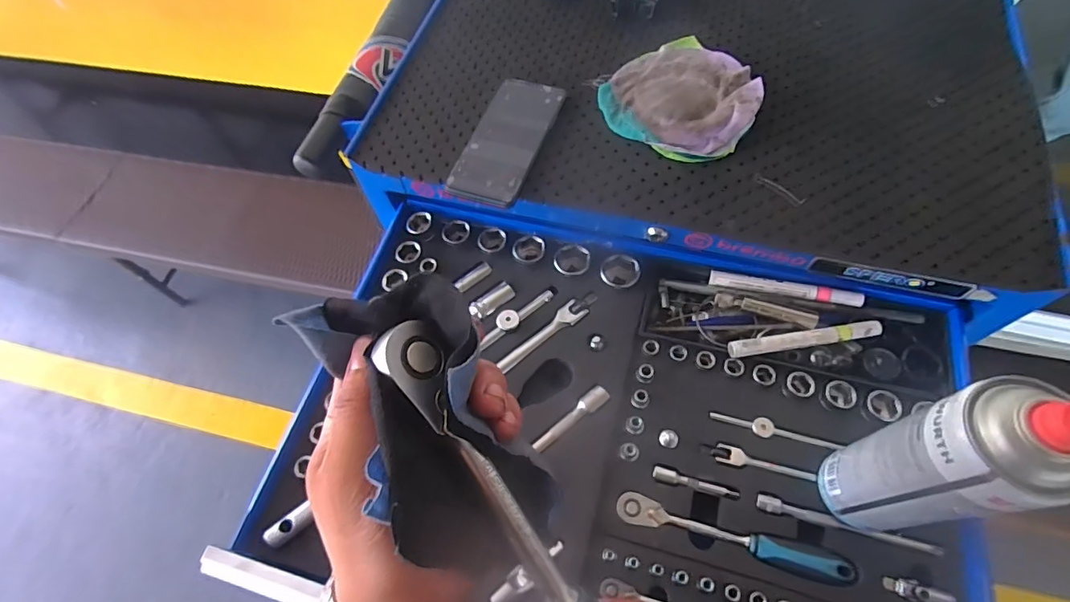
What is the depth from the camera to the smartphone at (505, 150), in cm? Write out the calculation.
Edges: (535, 83), (475, 201)
Physical size across the line of sight ≈ 13.9 cm
Size in the image = √((535 − 475)² + (201 − 83)²) = 132 px
Focal length ≈ 500 px
Depth = focal length × physical size / size in the image = 500 × 13.9 / 132 = 52.7 cm
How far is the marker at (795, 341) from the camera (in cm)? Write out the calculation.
Edges: (727, 351), (882, 327)
Physical size across the line of sight ≈ 14.9 cm
Size in the image = √((882 − 727)² + (351 − 327)²) = 157 px
Depth = focal length × physical size / size in the image = 500 × 14.9 / 157 = 47.5 cm
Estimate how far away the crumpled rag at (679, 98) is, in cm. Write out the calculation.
Edges: (596, 96), (764, 96)
Physical size across the line of sight ≈ 17.9 cm
Size in the image = 764 − 596 = 168 px
Depth = focal length × physical size / size in the image = 500 × 17.9 / 168 = 53.3 cm
